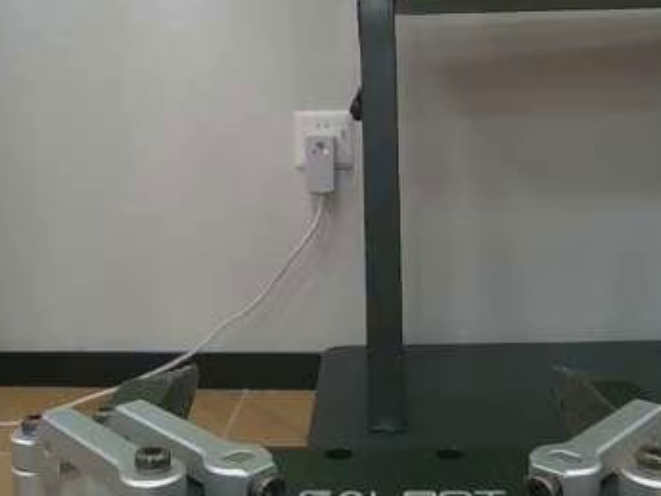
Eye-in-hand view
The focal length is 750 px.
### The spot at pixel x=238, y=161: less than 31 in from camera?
no

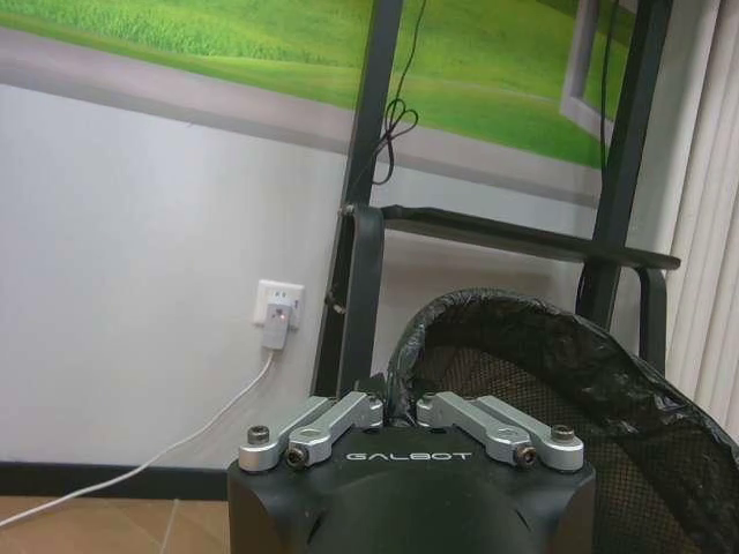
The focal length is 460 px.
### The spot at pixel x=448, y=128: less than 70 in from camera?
yes

